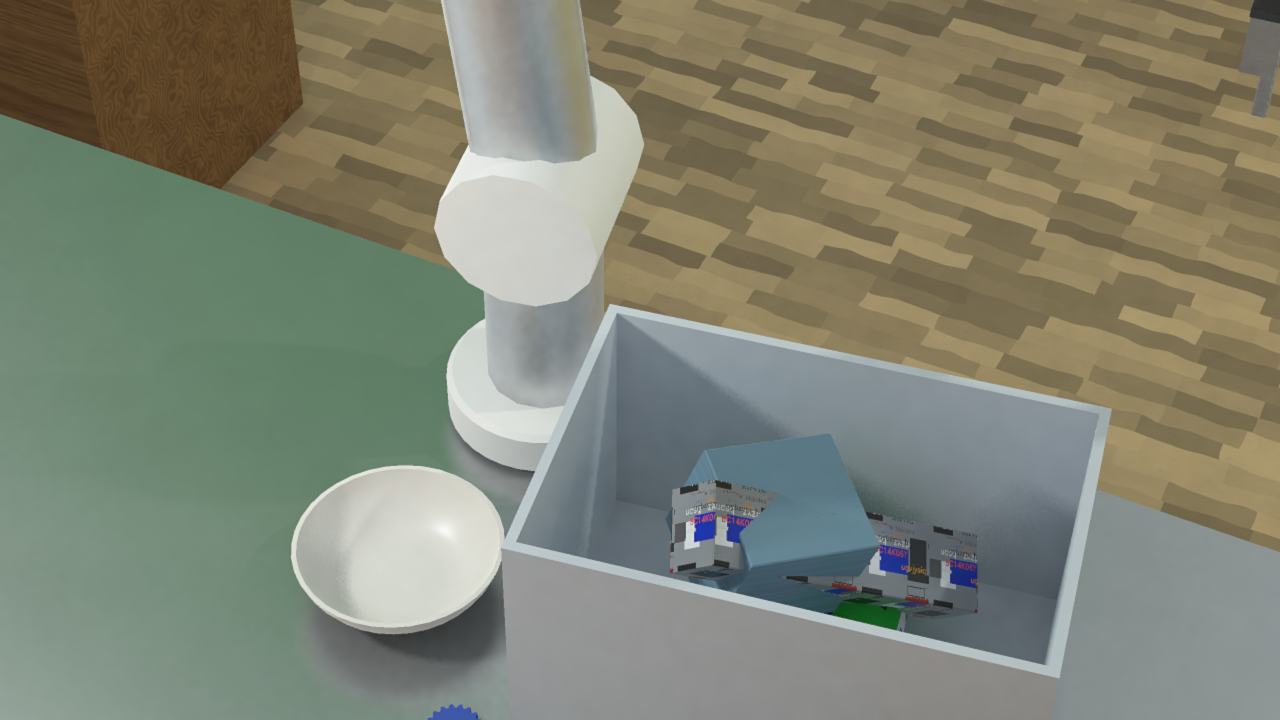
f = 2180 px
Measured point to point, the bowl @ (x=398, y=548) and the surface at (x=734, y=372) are 0.8 ft apart.
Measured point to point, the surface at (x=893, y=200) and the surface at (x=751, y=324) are 1.0 ft apart.
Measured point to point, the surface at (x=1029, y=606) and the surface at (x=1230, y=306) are 5.0 ft apart.
